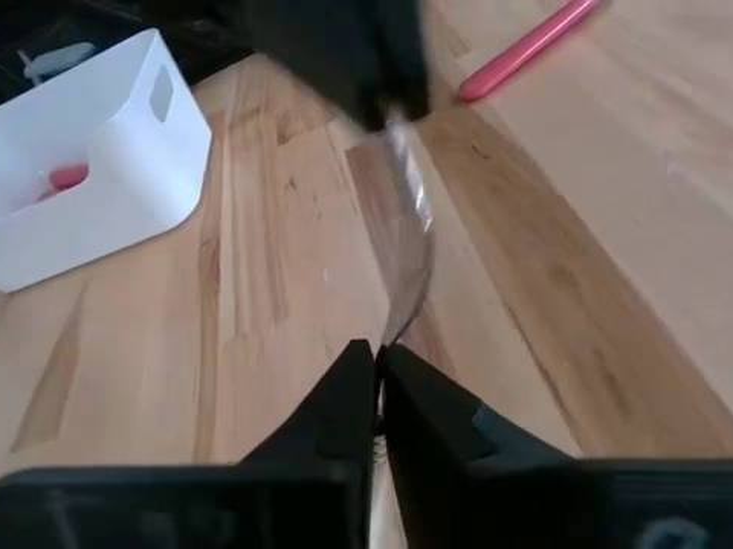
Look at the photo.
The pink fork at (526, 55) to the point at (607, 278), how far, in centimetres?
16.5 cm
Estimate the real-world distance between the point at (219, 362) and the point at (628, 275). In centimetres, please.
17.9 cm
Would you say the point at (46, 191) or the point at (122, 299) is farther from the camera?
The point at (46, 191)
Measure the straight-line distance from the point at (46, 191) to the point at (23, 458). In centimetres, please.
26.6 cm
what depth is the point at (607, 278) at
In centimetres, please.
19.2 cm
